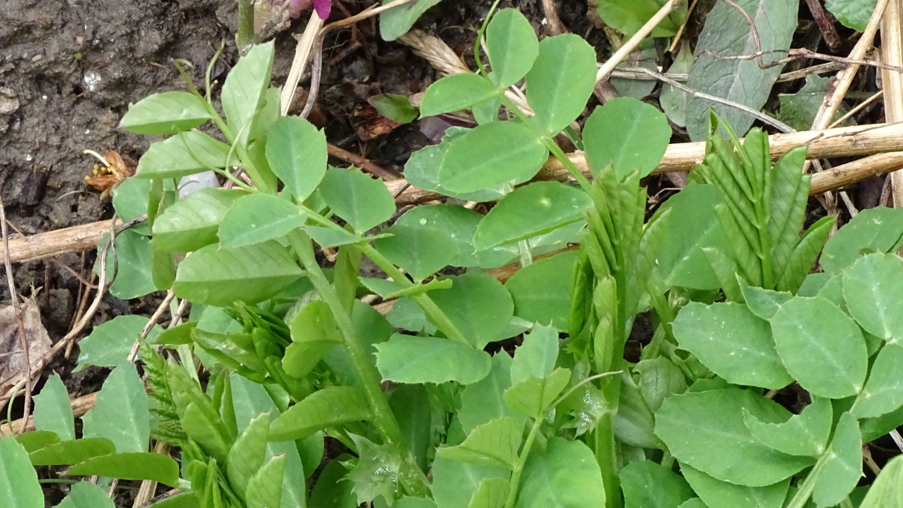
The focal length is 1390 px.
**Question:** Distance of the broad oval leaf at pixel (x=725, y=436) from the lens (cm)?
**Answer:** 29.0 centimeters

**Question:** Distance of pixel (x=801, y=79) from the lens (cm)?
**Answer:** 39.5 centimeters

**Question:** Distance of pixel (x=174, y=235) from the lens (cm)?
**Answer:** 28.9 centimeters

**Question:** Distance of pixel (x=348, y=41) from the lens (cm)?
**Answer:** 41.8 centimeters

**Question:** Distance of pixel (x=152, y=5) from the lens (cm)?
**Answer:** 42.3 centimeters

